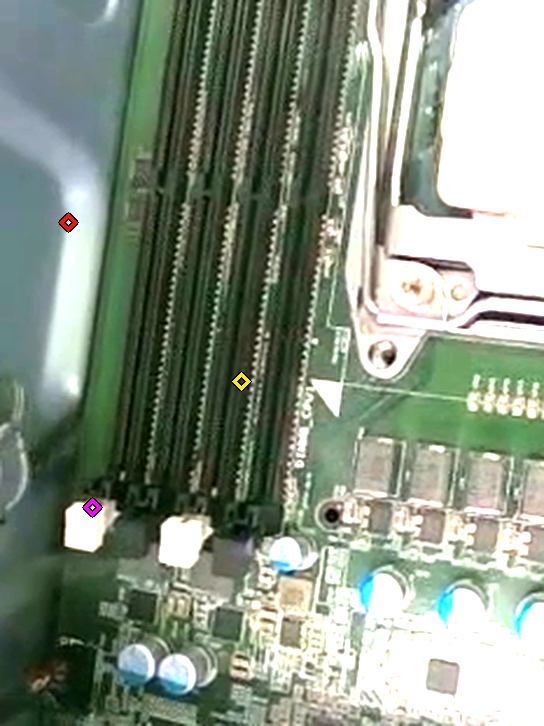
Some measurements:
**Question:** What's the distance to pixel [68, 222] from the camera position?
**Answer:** 0.196 m

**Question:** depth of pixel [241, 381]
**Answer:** 0.184 m

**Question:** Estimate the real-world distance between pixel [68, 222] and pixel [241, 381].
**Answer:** 0.050 m

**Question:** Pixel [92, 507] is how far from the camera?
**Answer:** 0.179 m

